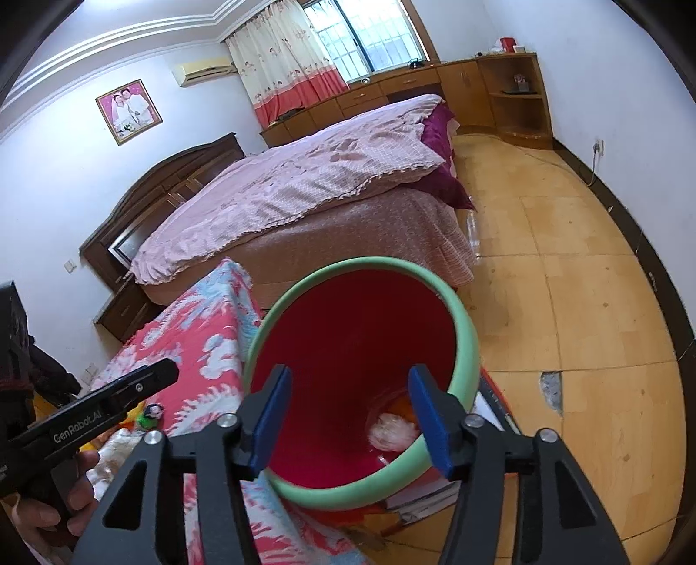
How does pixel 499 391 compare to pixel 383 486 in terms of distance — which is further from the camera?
pixel 499 391

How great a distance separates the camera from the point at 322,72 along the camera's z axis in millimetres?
2243

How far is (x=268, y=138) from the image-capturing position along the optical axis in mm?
2915

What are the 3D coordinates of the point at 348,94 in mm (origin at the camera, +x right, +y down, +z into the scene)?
(-9, -2239, 2251)

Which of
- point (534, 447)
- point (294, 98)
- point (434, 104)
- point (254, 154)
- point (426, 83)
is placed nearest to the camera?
point (534, 447)

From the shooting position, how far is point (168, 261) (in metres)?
1.149

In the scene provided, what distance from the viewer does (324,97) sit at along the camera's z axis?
245.4 centimetres

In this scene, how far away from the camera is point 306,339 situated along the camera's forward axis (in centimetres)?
33.8

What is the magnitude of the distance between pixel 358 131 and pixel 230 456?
1415mm

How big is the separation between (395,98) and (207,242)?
8.010 ft

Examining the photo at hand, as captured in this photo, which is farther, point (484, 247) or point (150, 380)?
point (484, 247)

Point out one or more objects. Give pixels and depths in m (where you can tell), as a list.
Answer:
- white crumpled wad (394,432): 0.344 m
- red bin (348,348): 0.366 m
- floor (587,304)

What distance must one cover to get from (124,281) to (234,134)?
2.124 metres

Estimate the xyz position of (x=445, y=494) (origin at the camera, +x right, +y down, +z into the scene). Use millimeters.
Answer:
(138, 275, 290)

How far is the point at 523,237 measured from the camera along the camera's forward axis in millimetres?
927

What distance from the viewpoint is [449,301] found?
0.200 m

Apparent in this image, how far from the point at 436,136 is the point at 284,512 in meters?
1.162

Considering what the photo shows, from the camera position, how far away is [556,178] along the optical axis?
1117 millimetres
